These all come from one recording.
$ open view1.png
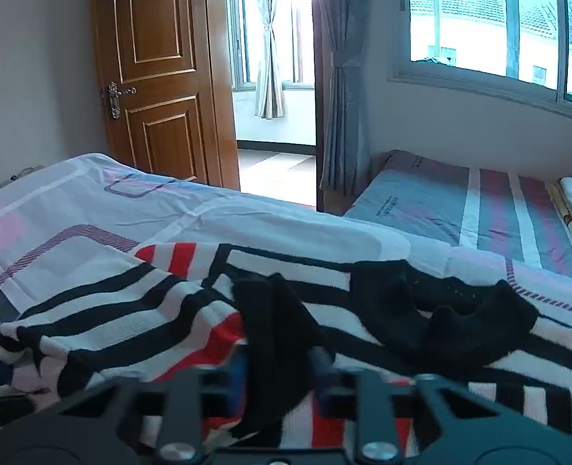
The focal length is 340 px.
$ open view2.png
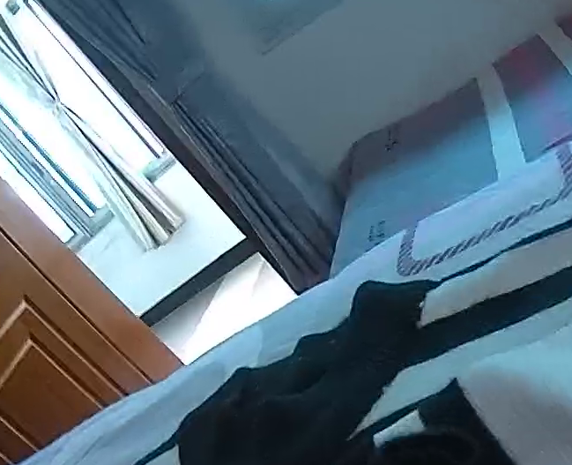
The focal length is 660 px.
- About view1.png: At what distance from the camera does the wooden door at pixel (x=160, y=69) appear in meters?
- 1.63 m
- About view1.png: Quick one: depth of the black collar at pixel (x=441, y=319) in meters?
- 0.23 m
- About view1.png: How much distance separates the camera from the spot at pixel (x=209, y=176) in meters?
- 2.10 m
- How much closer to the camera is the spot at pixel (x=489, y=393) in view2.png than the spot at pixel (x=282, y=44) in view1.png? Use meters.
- 2.84 m
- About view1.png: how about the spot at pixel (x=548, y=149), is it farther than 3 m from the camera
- no
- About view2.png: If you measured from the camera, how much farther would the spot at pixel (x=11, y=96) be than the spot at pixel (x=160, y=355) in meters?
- 1.07 m
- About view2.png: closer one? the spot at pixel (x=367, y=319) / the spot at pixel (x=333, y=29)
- the spot at pixel (x=367, y=319)
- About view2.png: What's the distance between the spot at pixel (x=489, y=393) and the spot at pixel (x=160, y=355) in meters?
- 2.29 m
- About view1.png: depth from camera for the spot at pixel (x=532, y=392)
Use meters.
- 0.16 m
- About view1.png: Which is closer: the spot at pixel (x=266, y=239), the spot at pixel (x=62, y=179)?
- the spot at pixel (x=266, y=239)
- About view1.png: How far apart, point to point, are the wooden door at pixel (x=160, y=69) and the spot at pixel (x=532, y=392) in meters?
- 1.95 m
